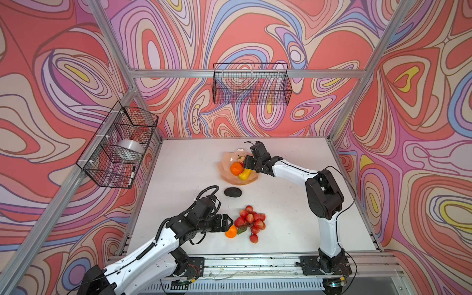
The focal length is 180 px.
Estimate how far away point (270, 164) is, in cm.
71.6
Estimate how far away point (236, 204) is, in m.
0.93
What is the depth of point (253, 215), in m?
0.83
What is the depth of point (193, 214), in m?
0.61
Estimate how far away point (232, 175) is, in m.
1.02
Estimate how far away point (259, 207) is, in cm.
92.2
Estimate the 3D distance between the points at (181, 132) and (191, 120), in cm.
13.3
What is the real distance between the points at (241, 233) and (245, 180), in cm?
28.3
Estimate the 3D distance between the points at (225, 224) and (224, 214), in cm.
3.8
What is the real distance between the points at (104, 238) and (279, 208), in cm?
79.3
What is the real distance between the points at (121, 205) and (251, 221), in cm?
62.9
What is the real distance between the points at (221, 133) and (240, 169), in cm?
36.3
